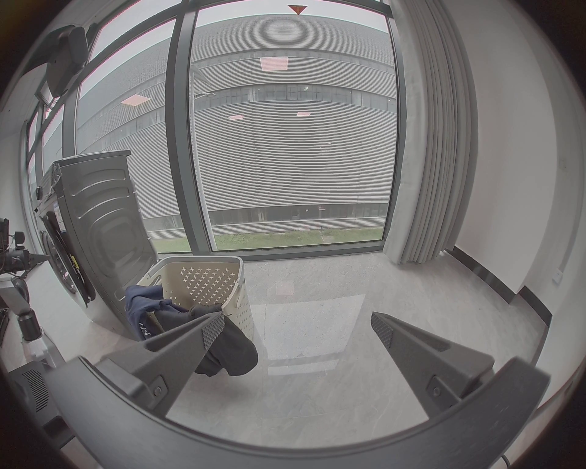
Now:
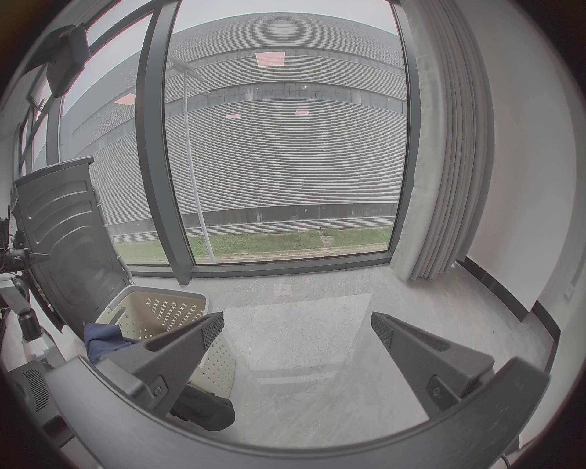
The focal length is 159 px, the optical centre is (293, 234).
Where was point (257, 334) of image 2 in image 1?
[270, 303]
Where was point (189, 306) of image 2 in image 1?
[221, 271]
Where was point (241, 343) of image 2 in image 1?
[258, 311]
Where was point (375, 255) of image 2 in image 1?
[370, 243]
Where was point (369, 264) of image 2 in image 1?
[365, 251]
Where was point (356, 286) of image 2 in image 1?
[353, 267]
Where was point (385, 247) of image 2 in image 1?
[380, 237]
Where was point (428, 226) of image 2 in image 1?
[414, 215]
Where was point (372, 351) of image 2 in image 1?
[368, 316]
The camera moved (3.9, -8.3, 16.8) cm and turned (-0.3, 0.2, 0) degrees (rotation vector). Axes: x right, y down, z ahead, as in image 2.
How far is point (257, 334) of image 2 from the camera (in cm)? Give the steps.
Match in image 1: (270, 303)
Lens distortion: too large to triangulate
Depth by eye: about 62.5 cm
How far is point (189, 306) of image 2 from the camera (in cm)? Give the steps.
Match in image 1: (221, 271)
Lens distortion: too large to triangulate
Depth by eye: about 41.4 cm
